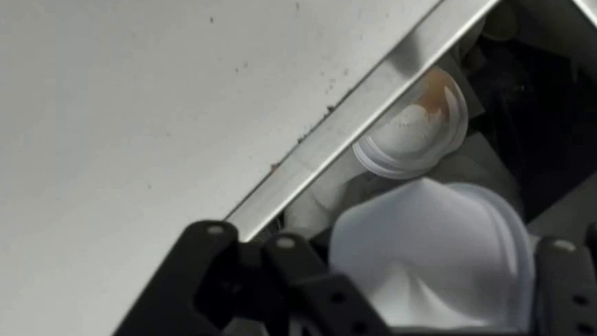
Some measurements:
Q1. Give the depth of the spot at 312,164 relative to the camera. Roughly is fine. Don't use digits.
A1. two hundred forty-nine millimetres

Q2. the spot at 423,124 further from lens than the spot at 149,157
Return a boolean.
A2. true

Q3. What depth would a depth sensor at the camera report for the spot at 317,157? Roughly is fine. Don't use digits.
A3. two hundred forty-seven millimetres

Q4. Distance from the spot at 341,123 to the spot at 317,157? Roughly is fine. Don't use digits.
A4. twenty-one millimetres

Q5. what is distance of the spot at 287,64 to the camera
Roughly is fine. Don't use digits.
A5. two hundred twenty-nine millimetres

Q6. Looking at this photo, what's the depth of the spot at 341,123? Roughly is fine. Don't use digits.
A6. two hundred thirty-nine millimetres

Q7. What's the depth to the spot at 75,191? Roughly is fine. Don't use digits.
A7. two hundred fifty-eight millimetres

